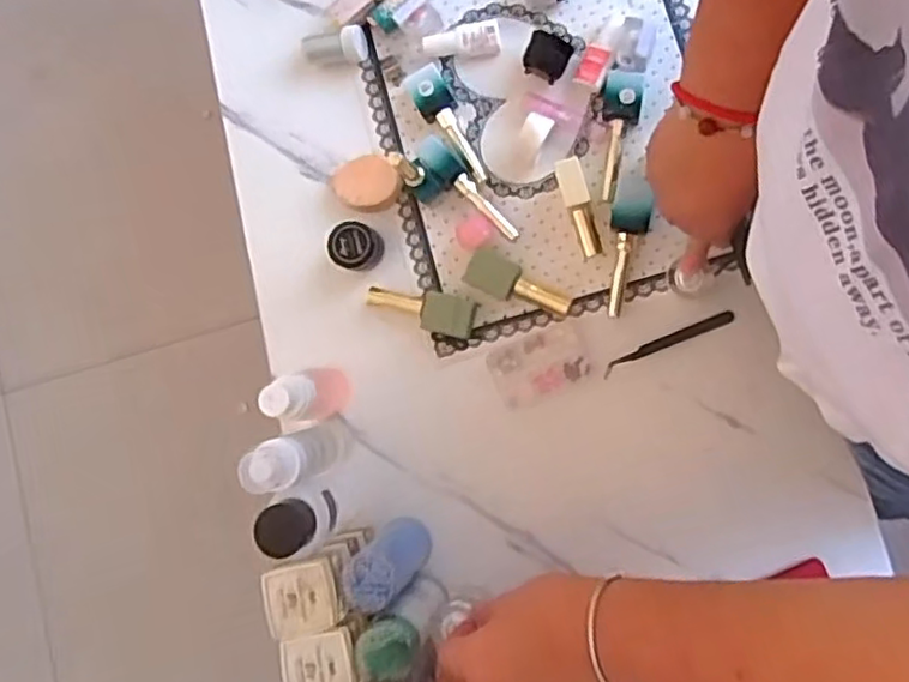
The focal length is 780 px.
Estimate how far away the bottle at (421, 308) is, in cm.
64.1
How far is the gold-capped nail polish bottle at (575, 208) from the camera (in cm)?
63.3
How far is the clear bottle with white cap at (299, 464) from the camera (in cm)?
57.7
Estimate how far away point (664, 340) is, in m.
0.624
